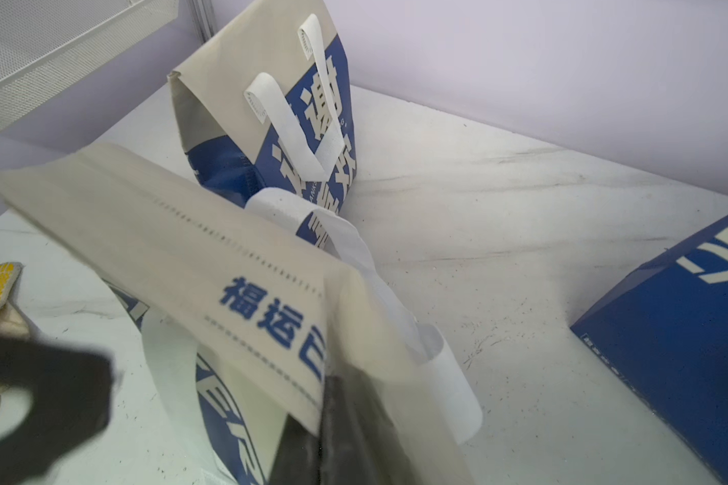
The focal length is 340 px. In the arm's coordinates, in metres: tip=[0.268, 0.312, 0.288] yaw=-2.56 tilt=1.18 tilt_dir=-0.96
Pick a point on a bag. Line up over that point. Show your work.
Bag: at (260, 90)
Where the gripper would land: (319, 397)
Offset right in the image ≈ -0.050 m
Offset up in the image ≈ 0.210 m
Image right, in the arm's axes = (cos(yaw), sin(yaw)) = (cos(-2.56), sin(-2.56)) = (-0.836, -0.549)
Image up, in the arm's axes = (-sin(yaw), cos(yaw)) = (0.549, -0.836)
Move = offset right · image right + offset up · image up = -0.050 · (-0.836, -0.549) + 0.210 · (0.549, -0.836) = (0.157, -0.148) m
New position = tip + move = (0.268, 0.312) + (0.157, -0.148) = (0.425, 0.164) m
Distance to move = √(0.157² + (-0.148)²) = 0.216 m
Lined up before moving (within 0.02 m)? 0.216 ≥ 0.02, so no
